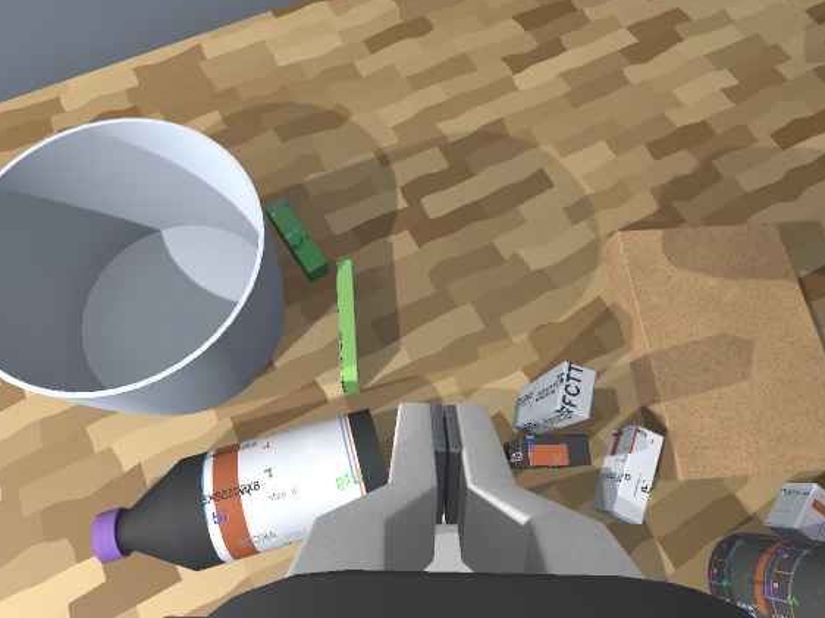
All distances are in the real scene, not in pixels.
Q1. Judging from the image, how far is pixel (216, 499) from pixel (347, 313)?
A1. 14.4 cm

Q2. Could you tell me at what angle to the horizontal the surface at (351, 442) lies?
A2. 22°

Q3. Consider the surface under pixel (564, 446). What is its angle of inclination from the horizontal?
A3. 0°

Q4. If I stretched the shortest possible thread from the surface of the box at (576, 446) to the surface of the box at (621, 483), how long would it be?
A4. 3.0 cm

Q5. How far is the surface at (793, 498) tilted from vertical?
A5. 0°

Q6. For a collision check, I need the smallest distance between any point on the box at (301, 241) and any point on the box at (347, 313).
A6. 1.3 cm

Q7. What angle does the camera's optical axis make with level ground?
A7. 71°

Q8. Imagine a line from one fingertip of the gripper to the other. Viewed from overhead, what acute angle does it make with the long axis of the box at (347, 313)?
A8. 85°

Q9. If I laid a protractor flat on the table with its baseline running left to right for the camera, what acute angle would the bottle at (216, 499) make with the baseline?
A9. 16°

